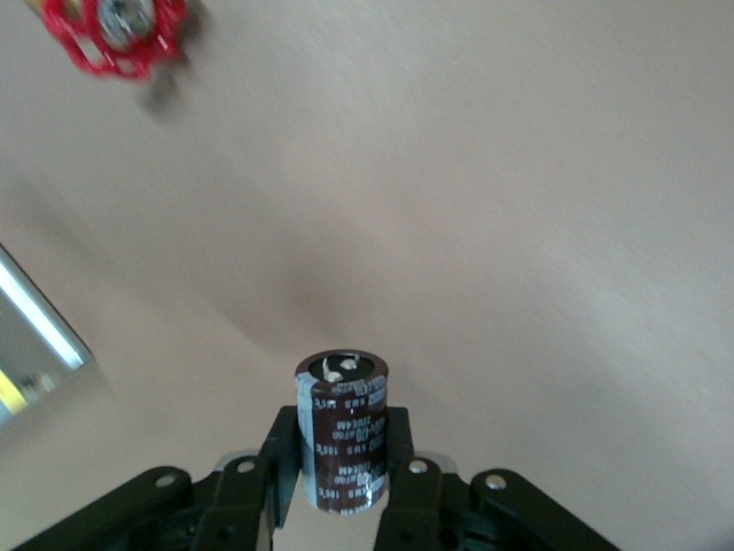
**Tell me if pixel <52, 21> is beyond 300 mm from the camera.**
no

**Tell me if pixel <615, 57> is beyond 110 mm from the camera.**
yes

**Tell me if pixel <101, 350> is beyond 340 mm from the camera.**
no

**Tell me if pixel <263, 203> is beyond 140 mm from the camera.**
yes

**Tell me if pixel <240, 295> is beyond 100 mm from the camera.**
yes

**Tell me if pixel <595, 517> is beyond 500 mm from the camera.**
no

